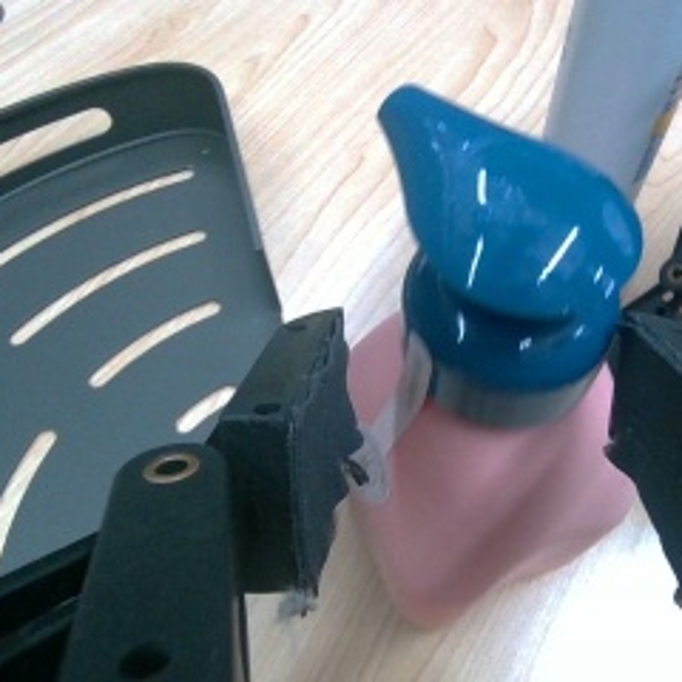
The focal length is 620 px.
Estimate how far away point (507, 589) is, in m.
0.201
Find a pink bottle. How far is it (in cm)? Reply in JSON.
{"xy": [493, 498], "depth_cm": 13.9}
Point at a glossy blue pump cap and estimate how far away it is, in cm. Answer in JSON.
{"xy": [507, 285], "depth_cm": 10.4}
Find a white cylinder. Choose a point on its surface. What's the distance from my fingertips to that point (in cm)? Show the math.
Where the fingertips would meet: at (479, 382), depth: about 11.4 cm
White cylinder: at (629, 72), depth: about 16.0 cm
Forward = object depth - fingertip depth = 16.0 - 11.4 = 4.6 cm
Right of the fingertips: about 4.3 cm
Down from the fingertips: about -7.8 cm
Distance = sqrt(forward^2 + right^2 + down^2) = sqrt(4.6^2 + 4.3^2 + (-7.8)^2) = 10.0 cm
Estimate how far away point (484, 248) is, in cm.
10.2
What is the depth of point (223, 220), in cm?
27.6
